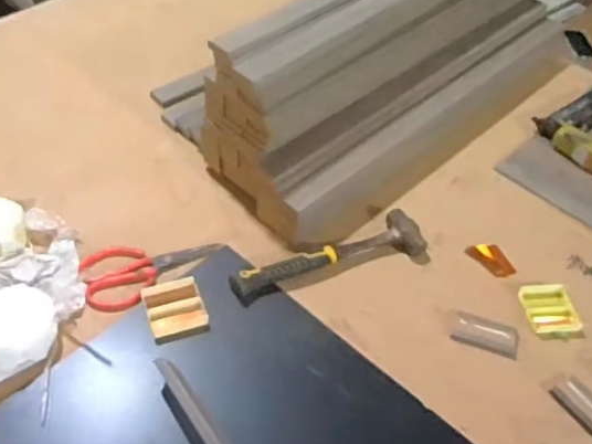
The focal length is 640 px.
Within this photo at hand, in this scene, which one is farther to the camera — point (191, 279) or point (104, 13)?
point (104, 13)

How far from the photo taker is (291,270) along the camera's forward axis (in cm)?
82.9

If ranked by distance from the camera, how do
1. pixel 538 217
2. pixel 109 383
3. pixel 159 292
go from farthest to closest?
pixel 538 217 > pixel 159 292 > pixel 109 383

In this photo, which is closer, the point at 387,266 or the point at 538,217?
the point at 387,266

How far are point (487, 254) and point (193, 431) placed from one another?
477mm

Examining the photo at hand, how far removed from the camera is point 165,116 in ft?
3.372

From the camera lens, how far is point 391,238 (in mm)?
892

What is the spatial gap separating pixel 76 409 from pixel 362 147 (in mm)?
526

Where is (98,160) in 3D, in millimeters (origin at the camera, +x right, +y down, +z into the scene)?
(-307, -95, 979)

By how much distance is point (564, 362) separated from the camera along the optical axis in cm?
80.1

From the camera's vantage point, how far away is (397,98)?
3.195 ft

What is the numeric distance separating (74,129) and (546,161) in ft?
2.505

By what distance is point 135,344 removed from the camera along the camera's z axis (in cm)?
76.3

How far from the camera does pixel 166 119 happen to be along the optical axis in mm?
1026

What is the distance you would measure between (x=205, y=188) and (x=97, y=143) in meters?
0.230

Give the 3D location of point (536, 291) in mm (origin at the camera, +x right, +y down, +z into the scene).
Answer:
(317, 91, 864)

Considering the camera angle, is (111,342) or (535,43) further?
(535,43)

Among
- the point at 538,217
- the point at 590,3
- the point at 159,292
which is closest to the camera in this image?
the point at 159,292

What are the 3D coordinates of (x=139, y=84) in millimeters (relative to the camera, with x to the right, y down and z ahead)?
(-276, -243, 1114)

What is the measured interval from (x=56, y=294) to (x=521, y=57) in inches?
32.98

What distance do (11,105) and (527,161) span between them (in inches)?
33.71

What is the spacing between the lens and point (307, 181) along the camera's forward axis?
874 mm

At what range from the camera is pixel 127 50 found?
3.854ft
